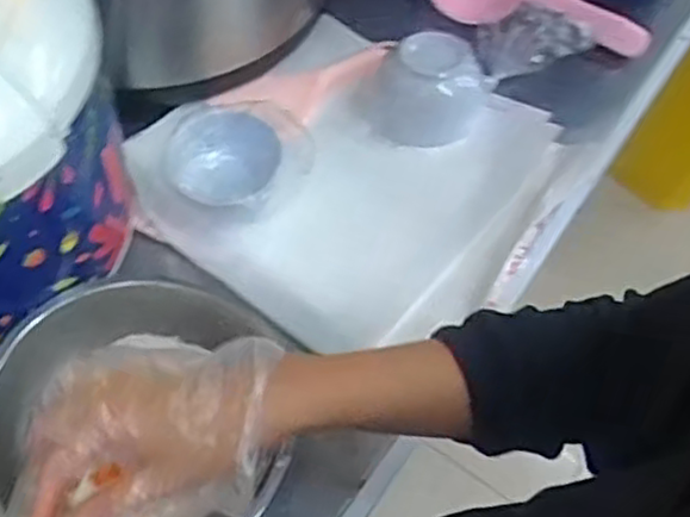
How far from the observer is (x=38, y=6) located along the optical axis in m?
0.482

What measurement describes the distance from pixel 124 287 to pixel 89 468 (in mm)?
204

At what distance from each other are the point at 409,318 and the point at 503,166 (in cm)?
16.7

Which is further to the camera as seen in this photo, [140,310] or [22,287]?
[140,310]

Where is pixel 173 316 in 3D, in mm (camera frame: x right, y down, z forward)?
(-121, 41, 575)

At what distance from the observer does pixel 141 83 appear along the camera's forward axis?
2.262 ft

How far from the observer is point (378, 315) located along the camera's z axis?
24.68 inches

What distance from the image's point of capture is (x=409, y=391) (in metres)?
0.426

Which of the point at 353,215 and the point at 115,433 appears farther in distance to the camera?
the point at 353,215

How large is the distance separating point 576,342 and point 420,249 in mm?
229

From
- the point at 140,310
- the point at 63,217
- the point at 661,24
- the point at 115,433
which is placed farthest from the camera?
the point at 661,24

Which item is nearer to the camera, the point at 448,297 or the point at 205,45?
the point at 448,297

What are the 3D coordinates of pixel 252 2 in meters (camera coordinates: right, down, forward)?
(-0.081, -0.218, 0.724)

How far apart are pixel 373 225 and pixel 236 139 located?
0.421 feet

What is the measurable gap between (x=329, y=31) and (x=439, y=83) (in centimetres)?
15.6

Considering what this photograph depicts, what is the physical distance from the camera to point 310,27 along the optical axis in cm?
79.5

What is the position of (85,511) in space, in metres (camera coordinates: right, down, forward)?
(-0.126, 0.123, 0.385)

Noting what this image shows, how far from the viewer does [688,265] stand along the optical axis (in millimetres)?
2383

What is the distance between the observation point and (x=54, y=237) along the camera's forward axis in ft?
1.674

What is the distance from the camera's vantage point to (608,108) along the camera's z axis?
0.775 m

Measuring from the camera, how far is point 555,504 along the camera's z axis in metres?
0.475

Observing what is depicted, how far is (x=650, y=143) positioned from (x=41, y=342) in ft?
4.352

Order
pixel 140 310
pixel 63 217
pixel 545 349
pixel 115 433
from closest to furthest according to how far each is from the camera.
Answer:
pixel 115 433
pixel 545 349
pixel 63 217
pixel 140 310
